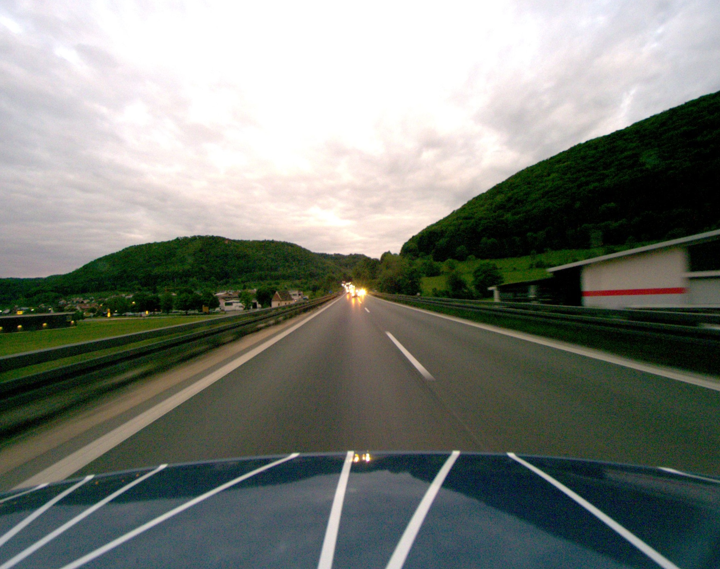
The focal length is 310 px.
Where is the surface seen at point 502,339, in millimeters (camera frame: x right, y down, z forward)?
(4531, 1777, 10048)

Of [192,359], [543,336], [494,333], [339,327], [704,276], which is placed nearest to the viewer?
[192,359]

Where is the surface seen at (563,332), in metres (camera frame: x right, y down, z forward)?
(5.98, 1.43, 9.36)

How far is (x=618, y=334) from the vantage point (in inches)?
284

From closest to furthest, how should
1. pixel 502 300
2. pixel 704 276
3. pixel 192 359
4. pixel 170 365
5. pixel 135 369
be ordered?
pixel 135 369 → pixel 170 365 → pixel 192 359 → pixel 704 276 → pixel 502 300

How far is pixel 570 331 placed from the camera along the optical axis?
28.4ft

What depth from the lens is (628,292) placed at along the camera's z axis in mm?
33194

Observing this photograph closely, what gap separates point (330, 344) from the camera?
9.93 m

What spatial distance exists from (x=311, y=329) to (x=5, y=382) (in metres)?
11.1

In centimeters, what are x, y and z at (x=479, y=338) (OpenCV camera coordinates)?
(399, 180, 1052)

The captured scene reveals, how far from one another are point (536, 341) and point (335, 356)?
20.1 ft

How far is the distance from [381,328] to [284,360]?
6.60 m

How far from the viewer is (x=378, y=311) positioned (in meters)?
24.6

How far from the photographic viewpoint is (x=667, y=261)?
31.5m

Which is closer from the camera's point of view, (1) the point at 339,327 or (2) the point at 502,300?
(1) the point at 339,327

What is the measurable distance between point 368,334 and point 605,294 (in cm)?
3424

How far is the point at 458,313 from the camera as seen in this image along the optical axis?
708 inches

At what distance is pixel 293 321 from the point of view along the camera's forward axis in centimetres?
1863

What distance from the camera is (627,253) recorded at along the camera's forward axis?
107 ft

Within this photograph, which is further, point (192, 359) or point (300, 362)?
point (192, 359)

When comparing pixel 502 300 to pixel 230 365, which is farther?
pixel 502 300

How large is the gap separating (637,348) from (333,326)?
11.2m

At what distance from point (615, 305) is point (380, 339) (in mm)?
34895
